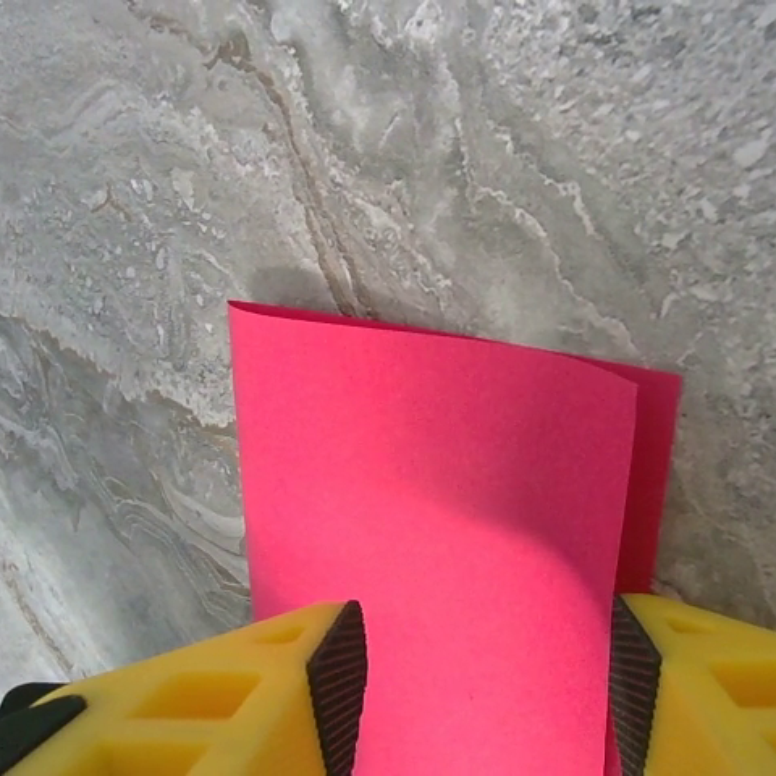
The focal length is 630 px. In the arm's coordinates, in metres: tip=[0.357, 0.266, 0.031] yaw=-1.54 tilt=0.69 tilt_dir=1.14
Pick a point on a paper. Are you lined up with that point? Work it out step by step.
Paper: pixel (437, 480)
Where the gripper would land if lowered vertically: (536, 590)
Gap right in the picture ≈ -0.019 m
Gap up in the picture ≈ 0.017 m
Picture right, in the arm's axes = (cos(yaw), sin(yaw)) = (cos(-1.54), sin(-1.54)) = (0.031, -1.000)
Picture up, in the arm's axes = (-sin(yaw), cos(yaw)) = (1.000, 0.031)
Move = gap right × picture right + gap up × picture up = -0.019 × (0.031, -1.000) + 0.017 × (1.000, 0.031) = (0.016, 0.020) m
Target = tip + move = (0.357, 0.266) + (0.016, 0.020) = (0.373, 0.286) m
Distance to move = √(0.016² + 0.020²) = 0.026 m
Lined up (within 0.02 m)? 0.026 ≥ 0.02, so no
